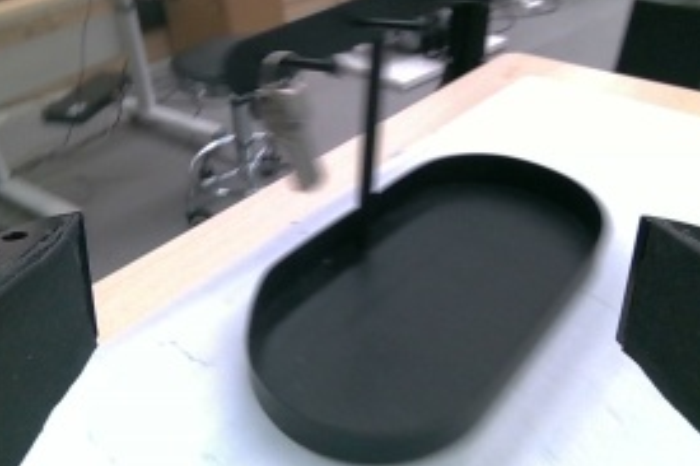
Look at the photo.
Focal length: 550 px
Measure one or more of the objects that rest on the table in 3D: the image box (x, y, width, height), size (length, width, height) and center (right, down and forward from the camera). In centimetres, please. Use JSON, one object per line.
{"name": "black tray", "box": [247, 155, 356, 308], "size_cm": [29.9, 15.5, 2.7], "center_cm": [5.4, 2.6, 38.3]}

